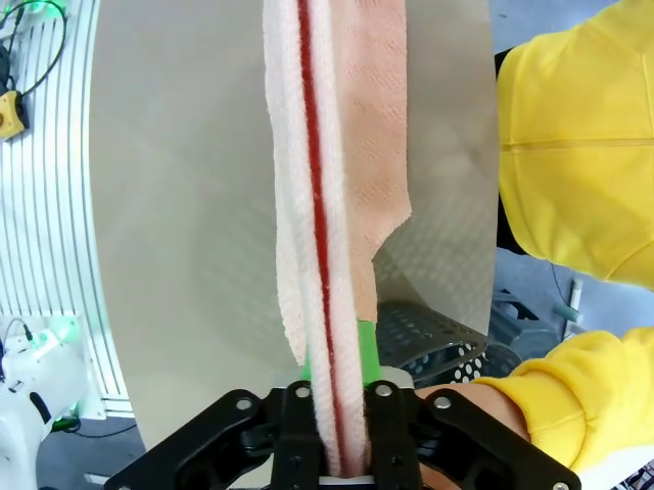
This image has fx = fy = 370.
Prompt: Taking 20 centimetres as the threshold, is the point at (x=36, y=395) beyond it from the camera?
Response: yes

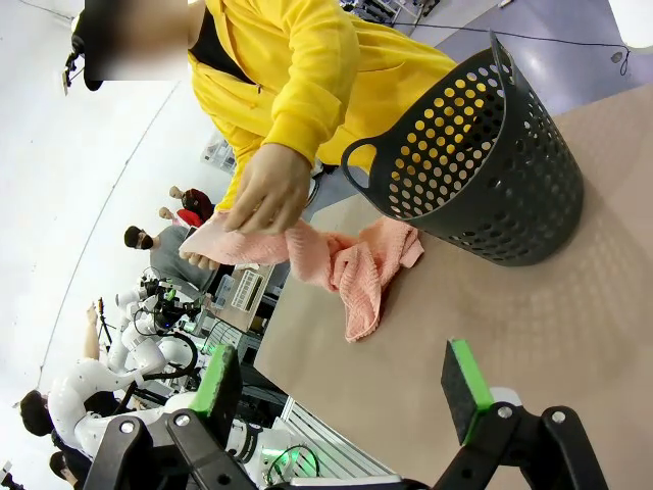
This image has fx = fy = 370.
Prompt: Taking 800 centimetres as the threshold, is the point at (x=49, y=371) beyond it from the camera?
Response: no

